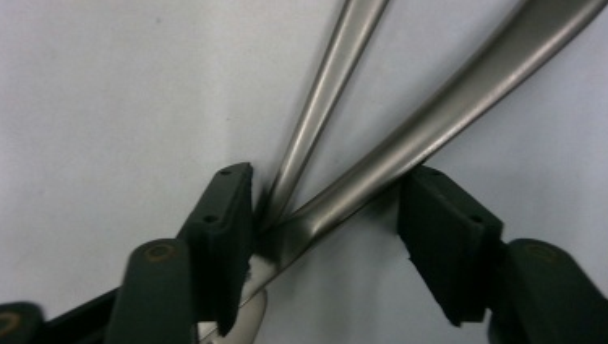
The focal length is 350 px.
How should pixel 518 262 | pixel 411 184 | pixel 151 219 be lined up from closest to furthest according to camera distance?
pixel 518 262 < pixel 411 184 < pixel 151 219

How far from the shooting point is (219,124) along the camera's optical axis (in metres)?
0.104

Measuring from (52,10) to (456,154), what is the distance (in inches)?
4.95

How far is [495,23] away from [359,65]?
40 millimetres

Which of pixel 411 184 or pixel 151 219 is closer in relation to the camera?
pixel 411 184

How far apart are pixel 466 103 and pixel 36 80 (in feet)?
0.409

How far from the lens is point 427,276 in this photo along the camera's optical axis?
0.262 feet

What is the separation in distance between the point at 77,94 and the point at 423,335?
0.129 m

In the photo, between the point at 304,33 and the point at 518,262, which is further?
the point at 304,33

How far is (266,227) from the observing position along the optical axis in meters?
0.100

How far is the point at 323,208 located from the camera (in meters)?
0.102

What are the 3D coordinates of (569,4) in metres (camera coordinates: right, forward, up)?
(0.063, 0.084, 0.040)

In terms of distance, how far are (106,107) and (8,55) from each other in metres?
0.032

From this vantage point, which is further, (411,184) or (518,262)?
(411,184)

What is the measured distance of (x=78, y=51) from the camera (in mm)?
101

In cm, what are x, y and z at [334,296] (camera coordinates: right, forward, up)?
(1.0, 11.0, -3.8)

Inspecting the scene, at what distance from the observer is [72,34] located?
10.0 cm

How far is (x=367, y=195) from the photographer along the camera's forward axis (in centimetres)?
9.8

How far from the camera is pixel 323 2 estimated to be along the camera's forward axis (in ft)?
0.326

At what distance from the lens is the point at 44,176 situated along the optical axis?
10.6 cm

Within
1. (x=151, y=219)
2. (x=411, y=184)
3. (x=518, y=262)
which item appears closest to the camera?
(x=518, y=262)

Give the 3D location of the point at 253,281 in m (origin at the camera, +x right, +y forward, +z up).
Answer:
(-0.014, 0.096, -0.030)
